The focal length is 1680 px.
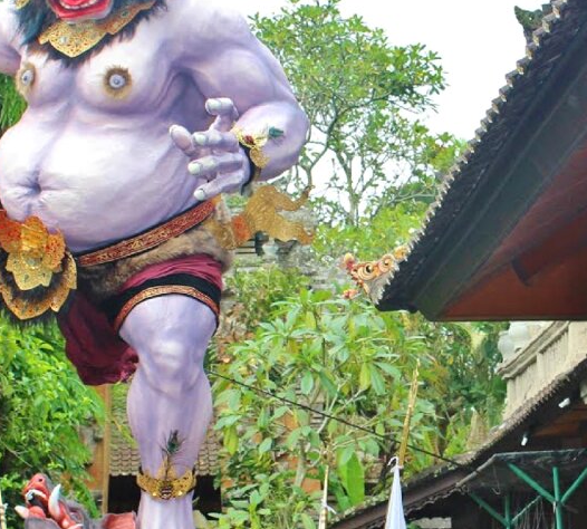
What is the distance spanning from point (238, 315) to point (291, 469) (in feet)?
11.4

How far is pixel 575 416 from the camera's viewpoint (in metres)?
11.6

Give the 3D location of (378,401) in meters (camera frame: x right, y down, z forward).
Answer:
(0.86, 1.39, 17.07)

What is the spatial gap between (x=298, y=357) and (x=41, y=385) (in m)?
4.19

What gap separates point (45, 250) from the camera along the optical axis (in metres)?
6.16

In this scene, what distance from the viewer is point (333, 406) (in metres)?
16.1

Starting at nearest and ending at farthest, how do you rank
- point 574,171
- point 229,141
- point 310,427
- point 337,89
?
point 229,141 < point 574,171 < point 310,427 < point 337,89

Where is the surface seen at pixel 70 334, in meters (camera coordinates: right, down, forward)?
(-0.85, 0.27, 6.38)

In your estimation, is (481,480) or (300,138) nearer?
(300,138)

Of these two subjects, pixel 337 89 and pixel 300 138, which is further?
pixel 337 89

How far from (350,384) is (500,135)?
375 inches

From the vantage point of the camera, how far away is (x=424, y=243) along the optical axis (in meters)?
8.87

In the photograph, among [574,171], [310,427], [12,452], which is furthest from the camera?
[310,427]

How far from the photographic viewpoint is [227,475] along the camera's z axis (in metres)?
17.5

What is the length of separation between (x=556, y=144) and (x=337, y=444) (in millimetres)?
9517

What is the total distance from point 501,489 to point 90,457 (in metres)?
4.21

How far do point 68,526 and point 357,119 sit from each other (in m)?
21.3

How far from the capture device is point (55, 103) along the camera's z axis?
6.29 metres

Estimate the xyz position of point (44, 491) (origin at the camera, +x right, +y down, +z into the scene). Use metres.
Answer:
(-0.90, 0.82, 6.04)

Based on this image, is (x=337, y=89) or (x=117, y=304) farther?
(x=337, y=89)

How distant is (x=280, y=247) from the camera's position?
1982 cm

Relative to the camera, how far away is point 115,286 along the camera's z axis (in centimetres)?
623

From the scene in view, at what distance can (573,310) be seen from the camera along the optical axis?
10392mm
